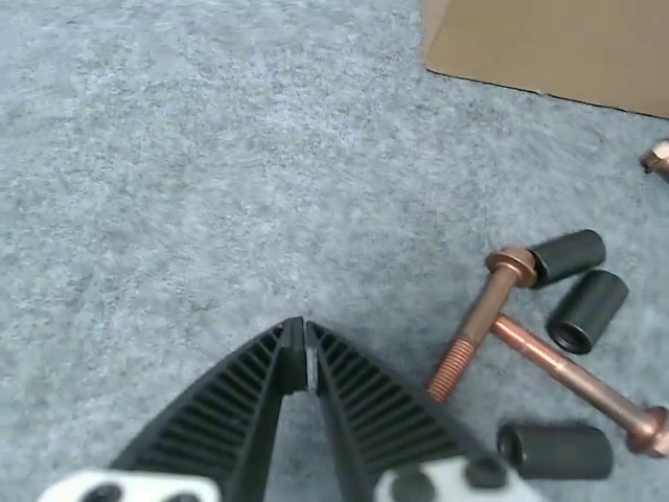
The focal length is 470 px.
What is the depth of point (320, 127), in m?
0.23
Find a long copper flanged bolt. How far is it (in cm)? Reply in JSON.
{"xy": [473, 329], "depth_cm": 18.1}
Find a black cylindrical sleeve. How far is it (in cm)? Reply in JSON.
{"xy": [585, 310], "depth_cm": 18.7}
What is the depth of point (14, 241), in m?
0.18
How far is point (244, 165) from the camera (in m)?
0.21
